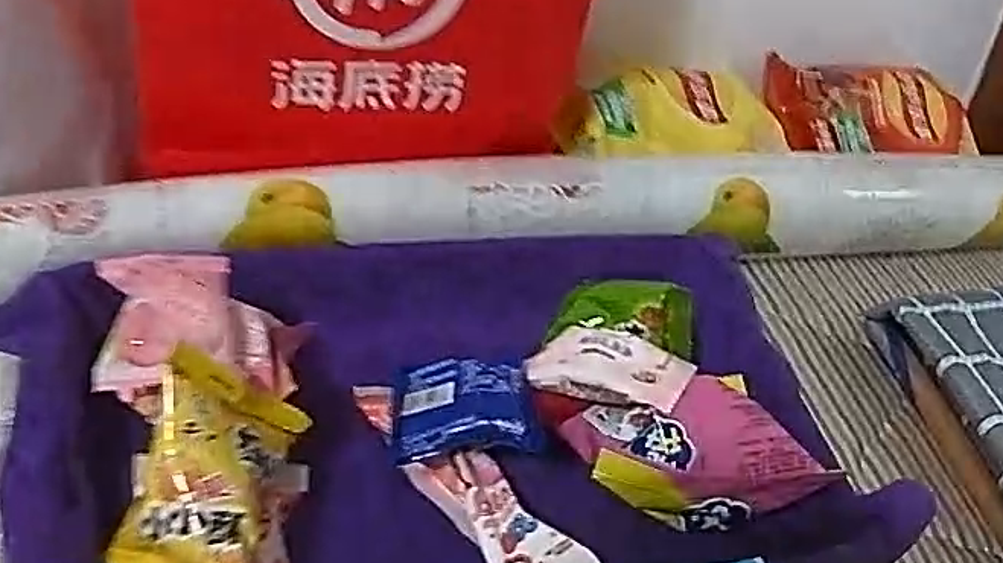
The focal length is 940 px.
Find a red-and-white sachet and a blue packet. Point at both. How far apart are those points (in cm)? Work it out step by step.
Red-and-white sachet: at (506, 533), depth ≈ 36.3 cm
Blue packet: at (460, 411), depth ≈ 36.2 cm
Gap across the image ≈ 5.2 cm
Depth gap = 36.3 - 36.2 = 0.1 cm
Distance = √(gap across the image² + depth gap²) = √(5.2² + 0.1²) = 5.2 cm
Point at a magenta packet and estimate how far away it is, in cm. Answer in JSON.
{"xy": [711, 449], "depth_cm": 35.8}
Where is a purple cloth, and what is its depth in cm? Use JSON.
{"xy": [352, 533], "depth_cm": 37.0}
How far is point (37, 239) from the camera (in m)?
0.404
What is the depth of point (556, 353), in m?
0.391
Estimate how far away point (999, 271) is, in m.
0.583
